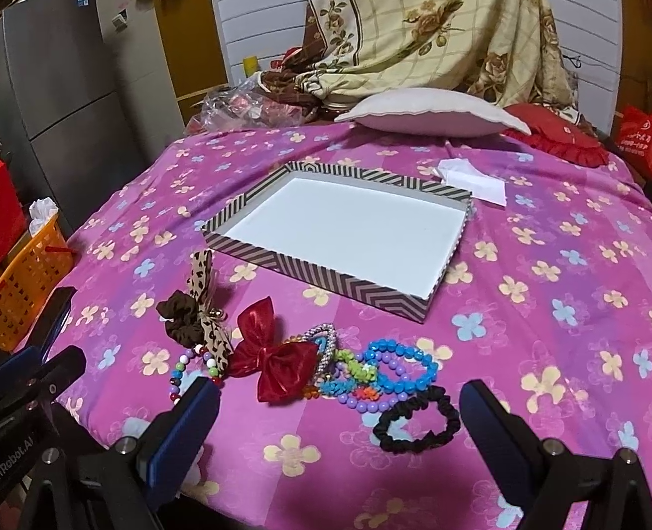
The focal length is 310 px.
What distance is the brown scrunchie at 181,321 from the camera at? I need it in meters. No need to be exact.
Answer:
0.30
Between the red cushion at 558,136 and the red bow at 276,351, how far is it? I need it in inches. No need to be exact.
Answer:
32
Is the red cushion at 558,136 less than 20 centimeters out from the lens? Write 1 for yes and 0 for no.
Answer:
0
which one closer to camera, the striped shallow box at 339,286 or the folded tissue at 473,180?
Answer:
striped shallow box
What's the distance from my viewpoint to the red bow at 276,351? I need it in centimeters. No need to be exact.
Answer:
26
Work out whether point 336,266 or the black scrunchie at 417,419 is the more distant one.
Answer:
point 336,266
